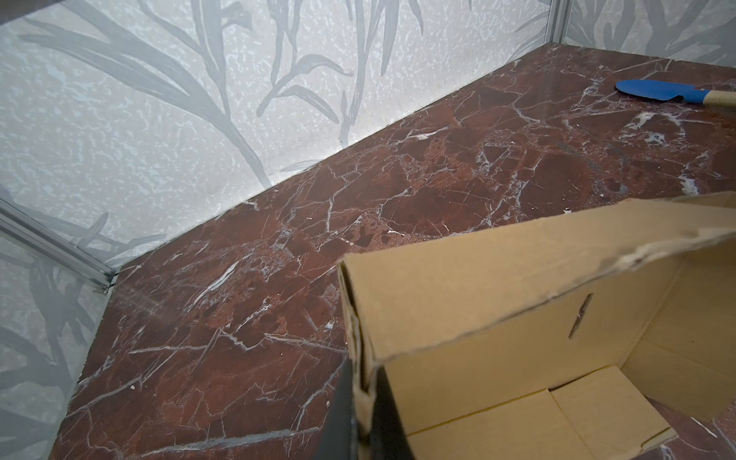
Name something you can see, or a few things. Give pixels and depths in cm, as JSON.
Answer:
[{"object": "raised back wall", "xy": [497, 286], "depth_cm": 8.1}]

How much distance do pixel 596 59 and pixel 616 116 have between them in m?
0.221

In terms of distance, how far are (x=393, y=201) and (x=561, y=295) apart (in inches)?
14.42

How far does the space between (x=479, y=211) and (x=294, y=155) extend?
1.379 ft

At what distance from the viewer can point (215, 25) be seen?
0.428 m

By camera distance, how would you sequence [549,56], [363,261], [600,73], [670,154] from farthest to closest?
[549,56] > [600,73] > [670,154] > [363,261]

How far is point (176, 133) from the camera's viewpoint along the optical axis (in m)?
0.487

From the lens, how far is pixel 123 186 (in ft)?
1.636

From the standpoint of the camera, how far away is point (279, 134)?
0.559 metres

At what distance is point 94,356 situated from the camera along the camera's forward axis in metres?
0.399

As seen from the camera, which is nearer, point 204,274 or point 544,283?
point 544,283

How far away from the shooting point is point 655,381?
0.197 m

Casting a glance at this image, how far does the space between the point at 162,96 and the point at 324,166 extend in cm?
30.1

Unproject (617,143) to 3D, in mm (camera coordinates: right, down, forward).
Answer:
(370, -118, 381)

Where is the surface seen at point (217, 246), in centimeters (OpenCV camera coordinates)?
(-28.3, 3.1, 49.2)

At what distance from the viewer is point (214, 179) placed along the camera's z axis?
0.557 metres

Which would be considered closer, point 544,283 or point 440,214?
point 544,283

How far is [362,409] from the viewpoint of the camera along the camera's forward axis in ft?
0.231
